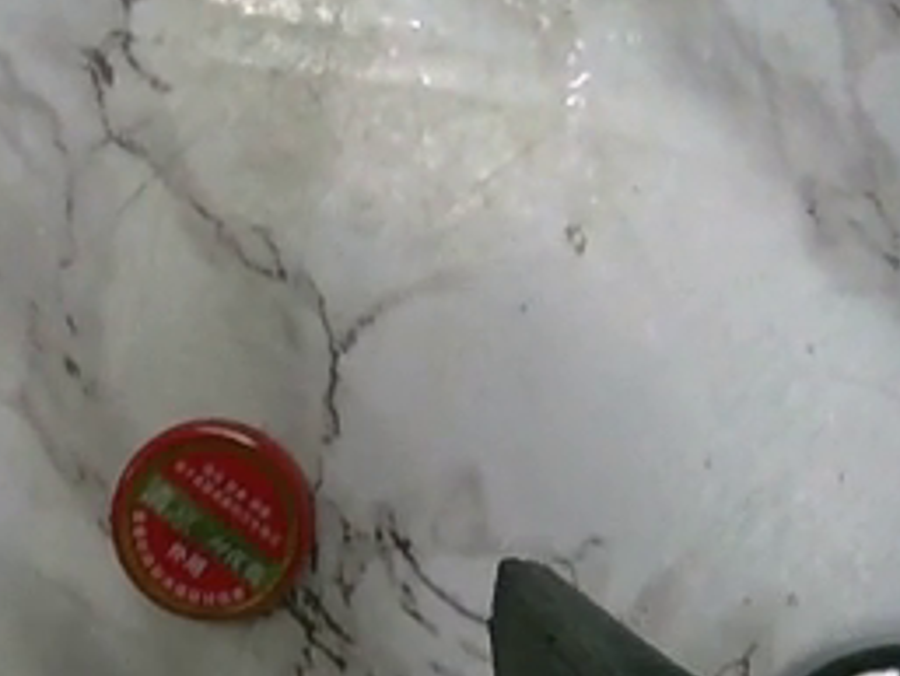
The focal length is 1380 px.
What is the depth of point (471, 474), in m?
0.18
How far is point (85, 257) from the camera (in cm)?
18.2
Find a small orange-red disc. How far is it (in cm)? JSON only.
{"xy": [208, 506], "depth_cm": 17.6}
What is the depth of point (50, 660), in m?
0.19
